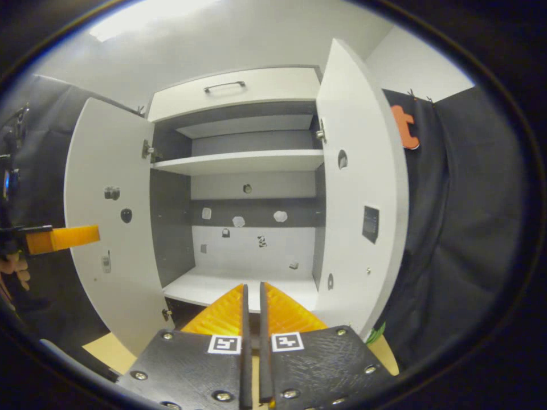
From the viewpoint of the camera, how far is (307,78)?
15.24 inches

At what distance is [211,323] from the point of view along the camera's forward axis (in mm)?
77

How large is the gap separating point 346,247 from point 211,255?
65.0 cm

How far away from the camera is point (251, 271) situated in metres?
0.736

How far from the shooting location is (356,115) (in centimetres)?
18.9

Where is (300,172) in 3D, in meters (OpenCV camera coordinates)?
(0.105, -0.139, 0.690)

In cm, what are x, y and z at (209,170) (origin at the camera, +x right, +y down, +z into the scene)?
(-22.4, -14.2, 62.0)

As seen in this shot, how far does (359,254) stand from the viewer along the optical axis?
0.684 ft

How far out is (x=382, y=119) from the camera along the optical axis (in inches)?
5.26

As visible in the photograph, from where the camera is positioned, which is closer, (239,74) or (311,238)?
(239,74)

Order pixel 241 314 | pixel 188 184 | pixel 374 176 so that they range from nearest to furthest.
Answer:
pixel 241 314
pixel 374 176
pixel 188 184

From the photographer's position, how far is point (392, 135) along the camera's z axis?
0.431 ft

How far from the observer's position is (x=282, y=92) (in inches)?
15.55

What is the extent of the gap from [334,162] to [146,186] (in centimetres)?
47.3

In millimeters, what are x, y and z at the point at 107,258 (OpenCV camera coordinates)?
(-362, 136, 265)

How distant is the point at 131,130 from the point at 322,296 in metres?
0.663

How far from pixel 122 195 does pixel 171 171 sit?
262mm

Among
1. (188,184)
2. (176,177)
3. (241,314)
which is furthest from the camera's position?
(188,184)

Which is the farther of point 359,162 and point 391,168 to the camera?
point 359,162

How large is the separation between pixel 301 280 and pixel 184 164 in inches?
23.76

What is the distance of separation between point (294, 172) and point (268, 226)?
0.856 feet

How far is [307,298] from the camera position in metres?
0.491

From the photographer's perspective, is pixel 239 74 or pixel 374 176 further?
pixel 239 74
